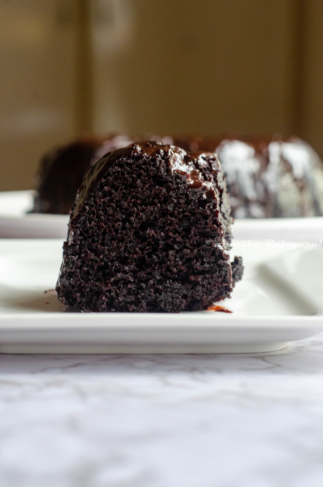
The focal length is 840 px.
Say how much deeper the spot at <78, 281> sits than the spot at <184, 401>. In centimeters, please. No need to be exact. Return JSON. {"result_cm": 8}
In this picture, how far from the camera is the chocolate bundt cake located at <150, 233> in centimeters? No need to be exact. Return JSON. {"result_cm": 38}
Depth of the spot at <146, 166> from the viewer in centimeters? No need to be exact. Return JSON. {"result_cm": 37}
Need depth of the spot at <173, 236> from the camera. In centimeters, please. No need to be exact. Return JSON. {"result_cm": 38}
